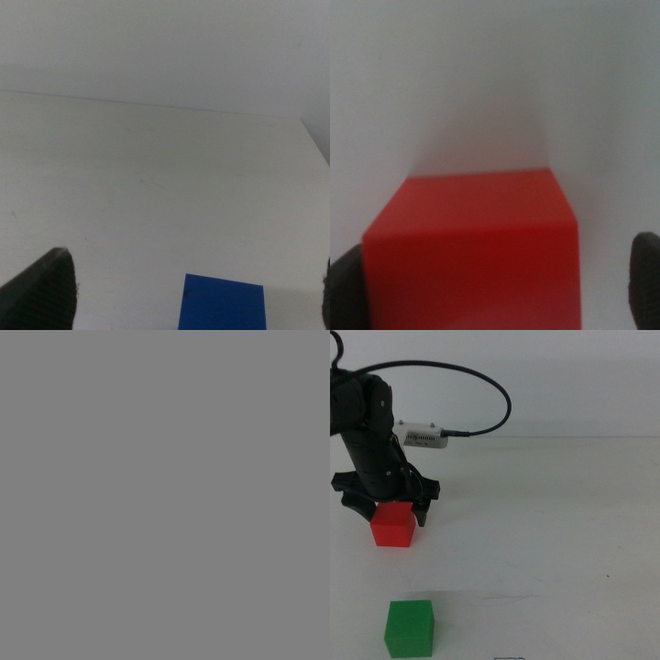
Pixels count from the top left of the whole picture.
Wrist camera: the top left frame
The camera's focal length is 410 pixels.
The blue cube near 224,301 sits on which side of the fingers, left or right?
right
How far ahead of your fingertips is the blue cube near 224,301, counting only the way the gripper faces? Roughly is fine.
approximately 0.11 meters
